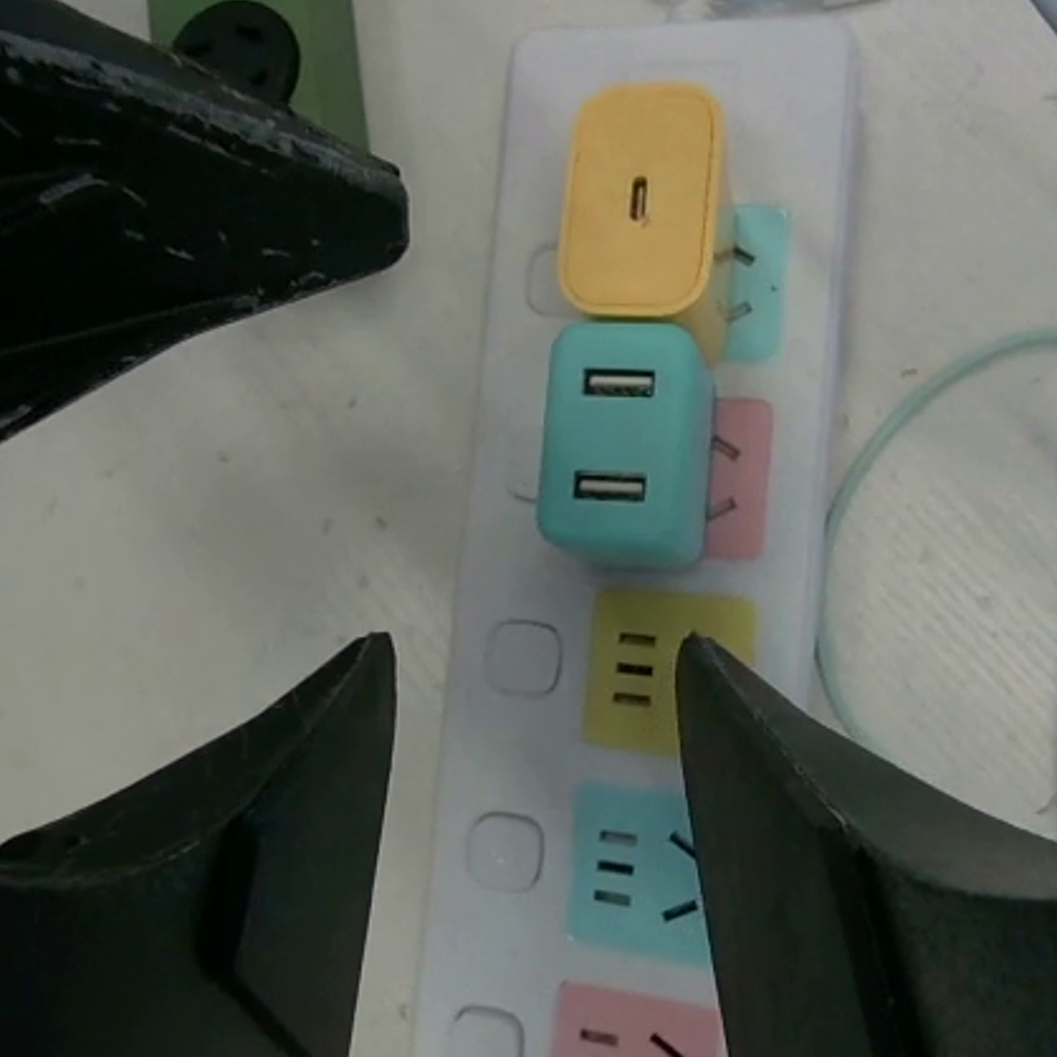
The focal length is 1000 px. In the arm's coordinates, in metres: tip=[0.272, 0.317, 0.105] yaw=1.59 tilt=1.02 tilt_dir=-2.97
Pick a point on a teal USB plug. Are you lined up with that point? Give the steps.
Teal USB plug: pixel (623, 448)
Going straight down, the gripper lands at: (608, 663)
Error right in the picture ≈ 0.012 m
Error up in the picture ≈ 0.036 m
Picture right, in the arm's axes = (cos(yaw), sin(yaw)) = (cos(1.59), sin(1.59)) = (-0.019, 1.000)
Picture up, in the arm's axes = (-sin(yaw), cos(yaw)) = (-1.000, -0.019)
Move = error right × picture right + error up × picture up = 0.012 × (-0.019, 1.000) + 0.036 × (-1.000, -0.019) = (-0.036, 0.011) m
Goal = tip + move = (0.272, 0.317) + (-0.036, 0.011) = (0.236, 0.328) m
Distance to move = √((-0.036)² + 0.011²) = 0.038 m
Lined up (within 0.02 m)? 0.038 ≥ 0.02, so no
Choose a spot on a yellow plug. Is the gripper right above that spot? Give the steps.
Yellow plug: pixel (643, 201)
Going straight down, the gripper lands at: (608, 663)
Error right in the picture ≈ 0.016 m
Error up in the picture ≈ 0.080 m
Picture right, in the arm's axes = (cos(yaw), sin(yaw)) = (cos(1.59), sin(1.59)) = (-0.019, 1.000)
Picture up, in the arm's axes = (-sin(yaw), cos(yaw)) = (-1.000, -0.019)
Move = error right × picture right + error up × picture up = 0.016 × (-0.019, 1.000) + 0.080 × (-1.000, -0.019) = (-0.080, 0.014) m
Goal = tip + move = (0.272, 0.317) + (-0.080, 0.014) = (0.192, 0.331) m
Distance to move = √((-0.080)² + 0.014²) = 0.081 m
Lined up (within 0.02 m)? 0.081 ≥ 0.02, so no
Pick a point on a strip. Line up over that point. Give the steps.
Strip: pixel (656, 934)
Going straight down, the gripper lands at: (608, 663)
Error right in the picture ≈ 0.010 m
Error up in the picture ≈ -0.056 m
Picture right, in the arm's axes = (cos(yaw), sin(yaw)) = (cos(1.59), sin(1.59)) = (-0.019, 1.000)
Picture up, in the arm's axes = (-sin(yaw), cos(yaw)) = (-1.000, -0.019)
Move = error right × picture right + error up × picture up = 0.010 × (-0.019, 1.000) + (-0.056) × (-1.000, -0.019) = (0.056, 0.011) m
Goal = tip + move = (0.272, 0.317) + (0.056, 0.011) = (0.328, 0.328) m
Distance to move = √(0.056² + 0.011²) = 0.057 m
Lined up already (within 0.02 m)? 0.057 ≥ 0.02, so no
